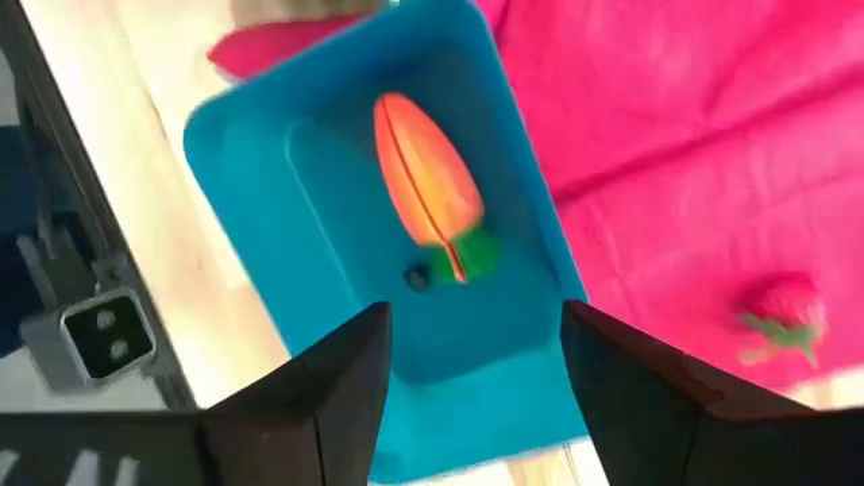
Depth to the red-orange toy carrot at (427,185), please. 19.3 cm
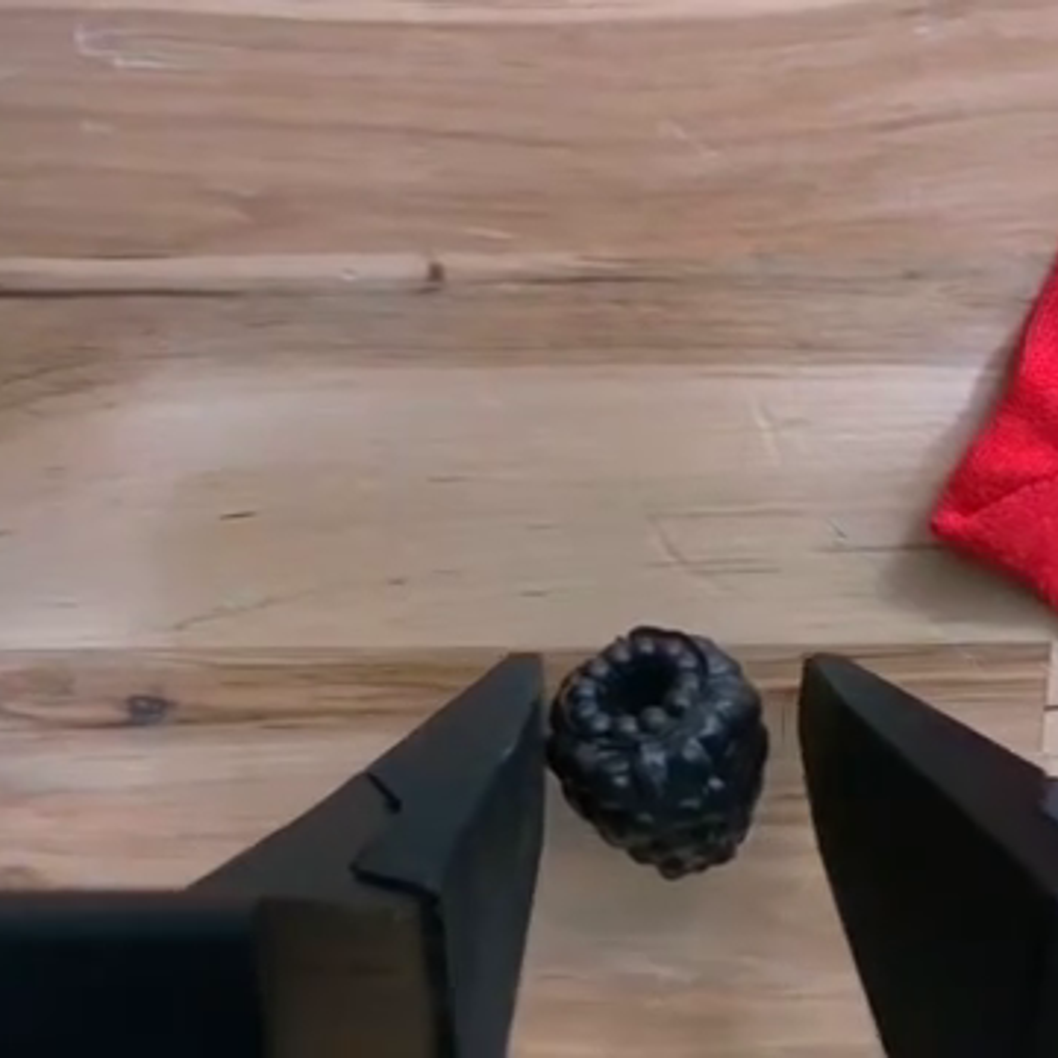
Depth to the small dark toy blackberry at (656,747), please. 9.8 cm
